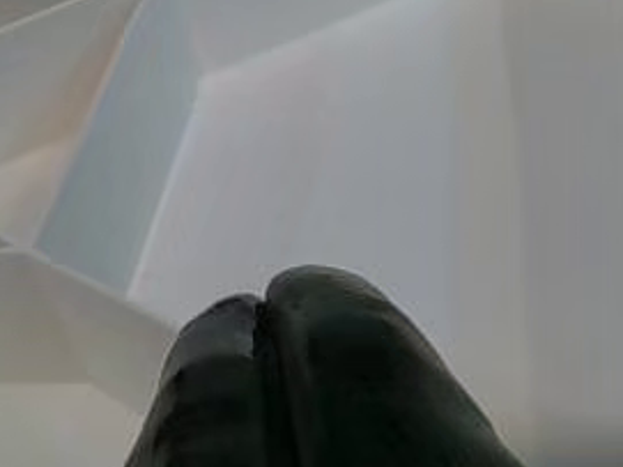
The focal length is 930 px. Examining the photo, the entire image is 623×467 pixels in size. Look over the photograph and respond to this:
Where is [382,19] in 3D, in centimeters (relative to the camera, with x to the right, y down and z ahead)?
(1.7, -5.2, 22.9)

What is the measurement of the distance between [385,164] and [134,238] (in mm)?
52

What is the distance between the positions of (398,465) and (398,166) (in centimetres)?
12.6

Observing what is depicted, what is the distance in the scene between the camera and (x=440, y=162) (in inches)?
7.31

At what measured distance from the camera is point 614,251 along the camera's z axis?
156mm

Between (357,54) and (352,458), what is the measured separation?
0.165 metres

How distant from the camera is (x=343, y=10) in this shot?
0.759ft

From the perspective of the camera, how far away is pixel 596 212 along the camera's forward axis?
6.44 inches

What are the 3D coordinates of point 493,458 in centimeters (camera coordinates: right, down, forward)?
(1.3, 1.6, 7.0)

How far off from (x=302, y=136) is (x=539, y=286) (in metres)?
0.066

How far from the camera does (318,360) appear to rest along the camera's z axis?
2.88 inches

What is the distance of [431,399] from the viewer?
0.234 feet

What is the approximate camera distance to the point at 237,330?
8.3 cm

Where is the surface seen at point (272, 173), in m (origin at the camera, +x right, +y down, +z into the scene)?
(-0.008, -0.012, 0.190)

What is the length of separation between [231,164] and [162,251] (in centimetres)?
2.7

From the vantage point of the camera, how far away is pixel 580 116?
188 mm

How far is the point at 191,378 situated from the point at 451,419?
21 millimetres

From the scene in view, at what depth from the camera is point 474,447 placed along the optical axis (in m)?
0.070
